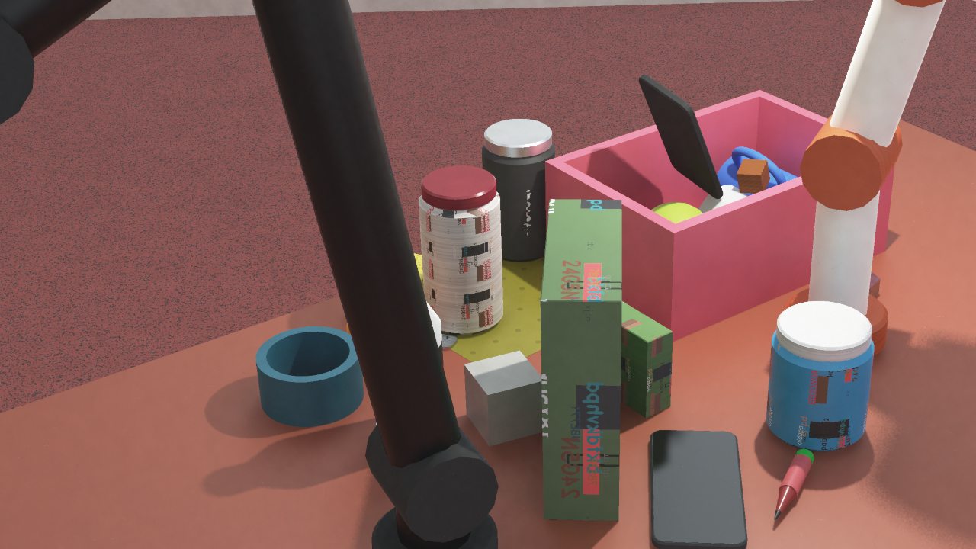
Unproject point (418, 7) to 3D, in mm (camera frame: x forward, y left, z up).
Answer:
(4220, 191, 741)

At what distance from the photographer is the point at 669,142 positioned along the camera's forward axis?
1568mm

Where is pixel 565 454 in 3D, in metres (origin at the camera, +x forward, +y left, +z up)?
(1.208, -0.061, -0.143)

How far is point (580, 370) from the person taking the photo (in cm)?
116.8

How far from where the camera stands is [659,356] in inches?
52.76

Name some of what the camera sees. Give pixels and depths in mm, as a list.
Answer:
- marker (794, 479): 1253 mm
- cube (752, 175): 1566 mm

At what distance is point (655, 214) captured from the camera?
1.45 metres

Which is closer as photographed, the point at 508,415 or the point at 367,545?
the point at 367,545

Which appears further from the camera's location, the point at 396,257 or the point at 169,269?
the point at 169,269

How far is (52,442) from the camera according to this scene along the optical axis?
1.36 m

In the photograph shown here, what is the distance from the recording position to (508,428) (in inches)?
52.46

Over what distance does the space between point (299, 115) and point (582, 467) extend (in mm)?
411

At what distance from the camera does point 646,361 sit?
4.376ft

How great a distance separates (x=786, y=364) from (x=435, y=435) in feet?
1.13

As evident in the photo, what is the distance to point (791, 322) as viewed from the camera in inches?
50.97

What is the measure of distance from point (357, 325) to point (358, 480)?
286 millimetres

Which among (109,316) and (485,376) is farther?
(109,316)

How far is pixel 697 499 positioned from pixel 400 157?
2.22 m
